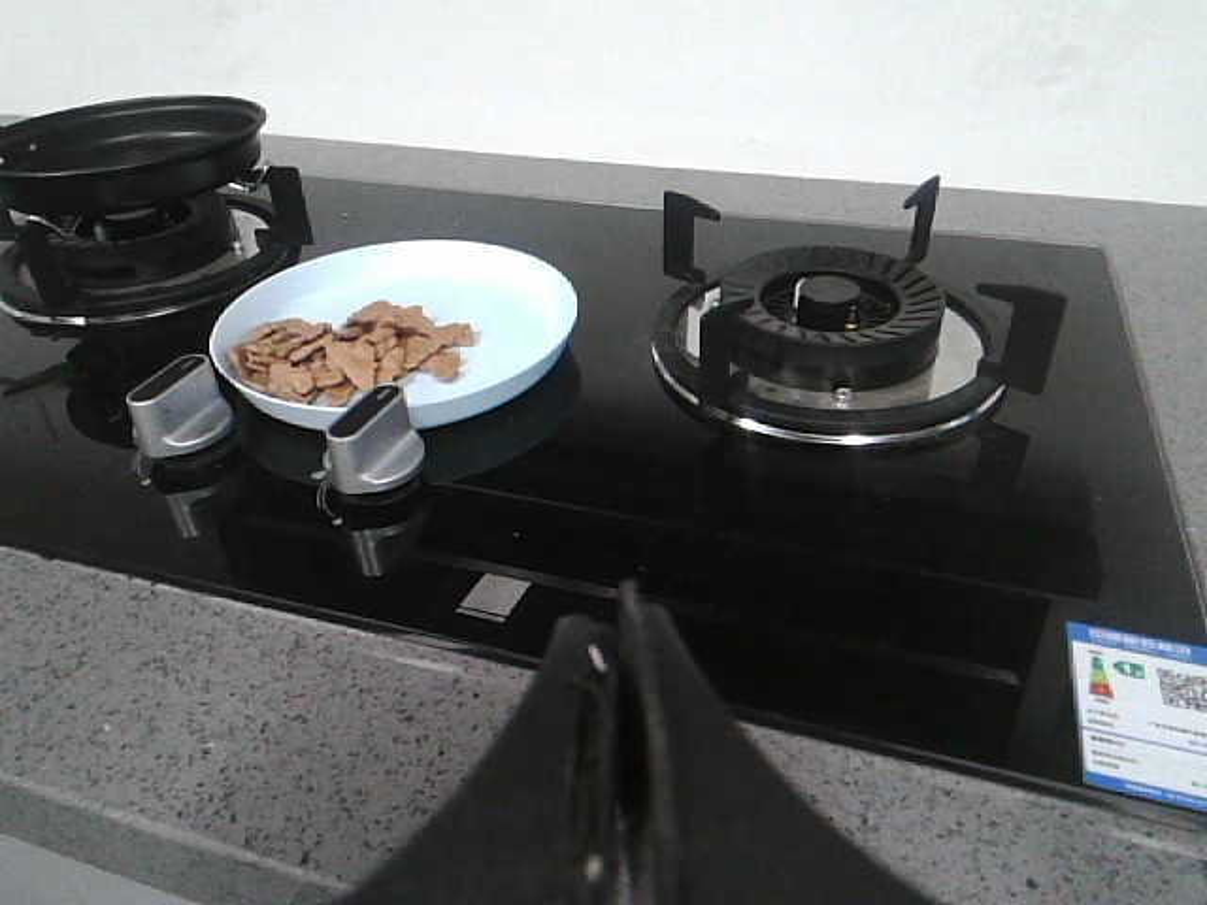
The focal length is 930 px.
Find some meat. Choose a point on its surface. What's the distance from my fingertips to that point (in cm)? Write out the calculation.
Where the fingertips would meet: pixel (621, 685), depth ~ 11.7 cm
Meat: pixel (353, 351), depth ~ 45.9 cm
Forward = object depth - fingertip depth = 45.9 - 11.7 = 34.2 cm
Right of the fingertips ~ -12.3 cm
Down from the fingertips ~ -7.1 cm
Total distance = sqrt(forward**2 + right**2 + down**2) = sqrt(34.2**2 + (-12.3)**2 + (-7.1)**2) = 37.0 cm
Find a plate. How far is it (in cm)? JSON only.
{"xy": [506, 283], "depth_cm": 53.6}
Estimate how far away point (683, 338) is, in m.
0.480
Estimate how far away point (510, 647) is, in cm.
32.5
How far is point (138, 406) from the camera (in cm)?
38.9
